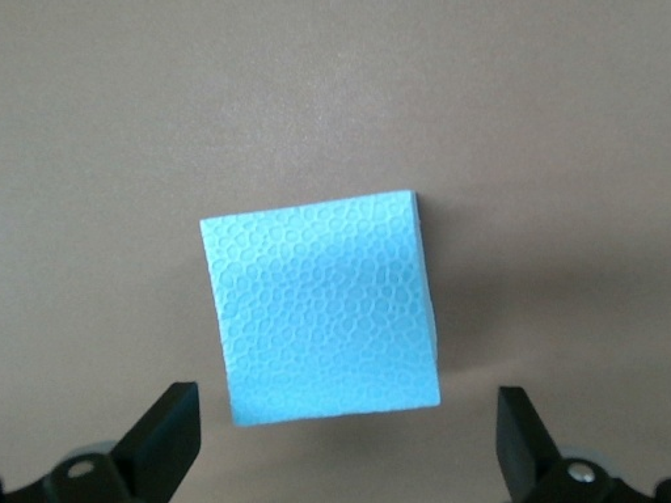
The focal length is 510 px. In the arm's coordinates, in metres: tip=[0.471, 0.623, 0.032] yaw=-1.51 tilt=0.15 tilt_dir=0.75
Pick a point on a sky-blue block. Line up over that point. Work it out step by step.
Sky-blue block: pixel (320, 284)
Where the gripper would land: (352, 396)
Offset right in the picture ≈ -0.006 m
Offset up in the picture ≈ 0.039 m
Picture right, in the arm's axes = (cos(yaw), sin(yaw)) = (cos(-1.51), sin(-1.51)) = (0.061, -0.998)
Picture up, in the arm's axes = (-sin(yaw), cos(yaw)) = (0.998, 0.061)
Move = offset right × picture right + offset up × picture up = -0.006 × (0.061, -0.998) + 0.039 × (0.998, 0.061) = (0.039, 0.008) m
Target = tip + move = (0.471, 0.623) + (0.039, 0.008) = (0.510, 0.631) m
Distance to move = √(0.039² + 0.008²) = 0.040 m
Lined up already (within 0.02 m)? 0.040 ≥ 0.02, so no
